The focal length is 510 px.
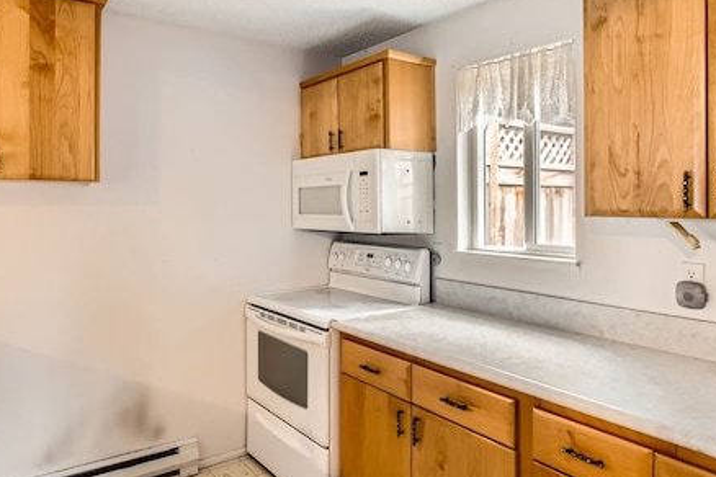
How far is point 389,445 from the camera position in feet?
6.91

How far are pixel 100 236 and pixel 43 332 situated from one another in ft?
1.66

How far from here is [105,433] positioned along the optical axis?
2494mm

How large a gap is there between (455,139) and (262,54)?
1.23 meters

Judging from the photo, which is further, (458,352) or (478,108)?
(478,108)

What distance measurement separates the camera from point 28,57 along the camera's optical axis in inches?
75.3

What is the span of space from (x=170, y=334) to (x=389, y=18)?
201 centimetres

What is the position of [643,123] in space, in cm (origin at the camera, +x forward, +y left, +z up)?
(161, -86, 35)

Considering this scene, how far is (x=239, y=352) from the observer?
9.61 feet

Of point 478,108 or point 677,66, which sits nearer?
point 677,66

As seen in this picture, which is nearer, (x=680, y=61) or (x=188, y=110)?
(x=680, y=61)

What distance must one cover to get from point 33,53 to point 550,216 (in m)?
2.29

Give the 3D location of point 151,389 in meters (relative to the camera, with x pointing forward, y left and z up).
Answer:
(2.63, 1.08, -0.78)

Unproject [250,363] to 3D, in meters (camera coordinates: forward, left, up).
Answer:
(2.90, 0.61, -0.70)

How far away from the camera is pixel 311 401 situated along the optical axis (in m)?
2.42

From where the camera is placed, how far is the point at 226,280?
2845mm

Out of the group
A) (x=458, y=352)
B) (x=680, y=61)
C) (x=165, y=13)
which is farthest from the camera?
(x=165, y=13)

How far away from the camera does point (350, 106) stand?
8.88ft

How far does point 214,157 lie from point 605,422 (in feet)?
7.14

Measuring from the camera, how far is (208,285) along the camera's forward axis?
2.79m

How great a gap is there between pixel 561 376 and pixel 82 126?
6.67 feet

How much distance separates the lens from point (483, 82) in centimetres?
247

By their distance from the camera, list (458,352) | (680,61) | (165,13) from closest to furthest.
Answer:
(680,61) → (458,352) → (165,13)
